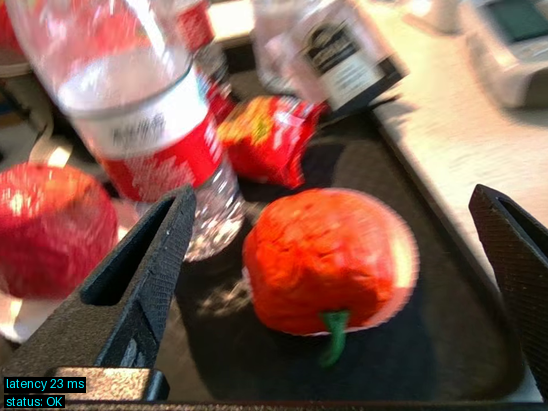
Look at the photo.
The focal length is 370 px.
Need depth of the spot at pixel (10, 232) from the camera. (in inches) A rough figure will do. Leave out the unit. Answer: 8
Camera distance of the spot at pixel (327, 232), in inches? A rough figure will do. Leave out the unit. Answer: 6
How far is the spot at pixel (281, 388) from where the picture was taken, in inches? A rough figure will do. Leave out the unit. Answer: 8
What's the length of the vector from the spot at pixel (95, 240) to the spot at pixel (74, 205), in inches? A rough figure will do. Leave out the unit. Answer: 1
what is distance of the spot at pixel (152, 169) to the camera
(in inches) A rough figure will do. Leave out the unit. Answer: 8
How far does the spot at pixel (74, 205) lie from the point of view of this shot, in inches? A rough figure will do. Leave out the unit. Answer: 8
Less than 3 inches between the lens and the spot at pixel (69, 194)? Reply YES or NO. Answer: NO
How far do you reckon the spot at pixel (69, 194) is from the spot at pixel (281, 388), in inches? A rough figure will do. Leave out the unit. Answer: 6
